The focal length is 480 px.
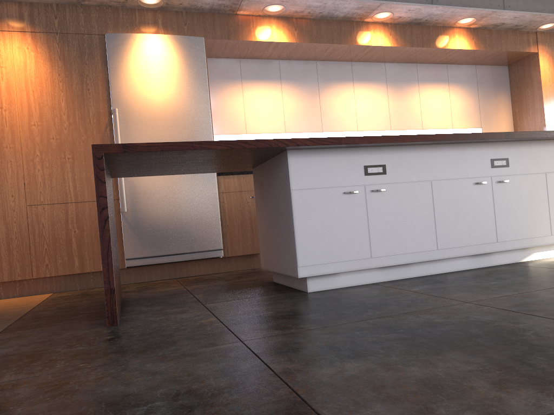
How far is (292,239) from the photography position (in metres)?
3.03

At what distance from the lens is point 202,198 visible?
15.9ft

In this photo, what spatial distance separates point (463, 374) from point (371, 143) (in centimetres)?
196

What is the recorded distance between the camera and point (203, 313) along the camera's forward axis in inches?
104

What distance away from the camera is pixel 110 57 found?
4622 millimetres

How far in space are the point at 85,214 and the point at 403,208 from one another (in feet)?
9.91

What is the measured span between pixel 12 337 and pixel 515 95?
6.80m

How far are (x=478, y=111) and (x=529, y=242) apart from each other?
3.68m

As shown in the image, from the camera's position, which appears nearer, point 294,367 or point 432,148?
point 294,367

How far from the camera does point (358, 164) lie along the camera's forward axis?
3.15 m

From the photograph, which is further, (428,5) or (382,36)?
(382,36)

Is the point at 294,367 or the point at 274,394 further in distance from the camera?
the point at 294,367

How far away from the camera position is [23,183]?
14.3 ft

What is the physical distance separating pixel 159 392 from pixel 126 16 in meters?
4.36

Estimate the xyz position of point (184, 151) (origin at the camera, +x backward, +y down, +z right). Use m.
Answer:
(-2.68, -0.38, -0.63)

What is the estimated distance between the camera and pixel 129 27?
4.73 m

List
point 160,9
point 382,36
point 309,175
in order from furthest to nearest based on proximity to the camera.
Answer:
1. point 382,36
2. point 160,9
3. point 309,175

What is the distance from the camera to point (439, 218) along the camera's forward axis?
11.0 ft

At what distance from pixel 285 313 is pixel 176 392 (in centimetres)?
110

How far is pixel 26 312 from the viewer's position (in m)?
3.32

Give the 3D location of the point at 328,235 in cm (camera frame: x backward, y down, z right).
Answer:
(-306, 11, 20)

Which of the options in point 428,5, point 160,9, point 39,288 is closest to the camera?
point 39,288

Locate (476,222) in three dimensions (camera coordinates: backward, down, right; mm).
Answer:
(-3442, 32, 1290)
